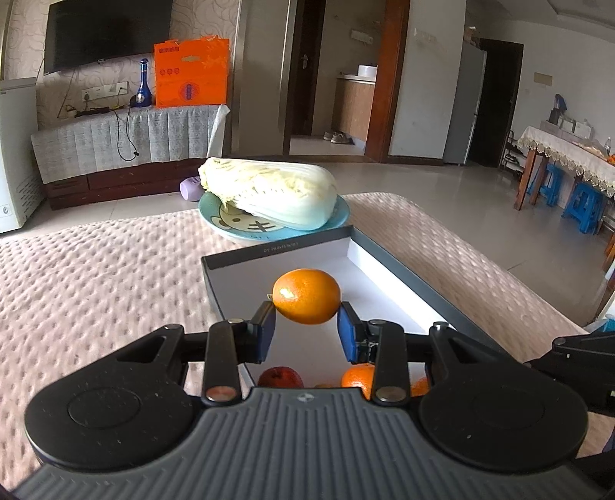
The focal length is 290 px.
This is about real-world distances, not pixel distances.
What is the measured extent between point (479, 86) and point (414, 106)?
1142 millimetres

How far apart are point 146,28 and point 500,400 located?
6.821ft

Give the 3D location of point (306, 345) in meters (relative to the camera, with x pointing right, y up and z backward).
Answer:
(0.000, -0.085, -0.226)

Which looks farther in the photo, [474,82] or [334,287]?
[474,82]

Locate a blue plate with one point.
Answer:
(338, 221)

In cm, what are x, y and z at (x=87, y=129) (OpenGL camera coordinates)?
(-119.4, 60.8, -113.0)

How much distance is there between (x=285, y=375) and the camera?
0.17 metres

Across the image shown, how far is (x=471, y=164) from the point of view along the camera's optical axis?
11.045 feet

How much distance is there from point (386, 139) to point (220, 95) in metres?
1.63

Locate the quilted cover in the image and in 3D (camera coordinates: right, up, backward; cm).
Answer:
(96, 277), at (-23.7, -4.1, -25.9)

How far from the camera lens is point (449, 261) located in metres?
0.36

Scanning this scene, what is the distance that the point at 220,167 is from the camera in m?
0.38

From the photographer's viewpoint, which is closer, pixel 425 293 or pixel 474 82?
pixel 425 293

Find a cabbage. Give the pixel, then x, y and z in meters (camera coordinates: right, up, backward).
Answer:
(269, 196), at (-0.045, 0.055, -0.348)

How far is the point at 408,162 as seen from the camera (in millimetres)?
2700

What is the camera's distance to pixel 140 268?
285mm

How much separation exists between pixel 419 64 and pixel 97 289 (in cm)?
281.5

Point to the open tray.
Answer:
[392, 269]

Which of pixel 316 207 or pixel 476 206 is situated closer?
pixel 316 207

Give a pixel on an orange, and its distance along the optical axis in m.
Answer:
[306, 296], 0.138 m

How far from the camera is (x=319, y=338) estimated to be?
9.19 inches

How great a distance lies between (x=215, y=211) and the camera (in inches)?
15.04
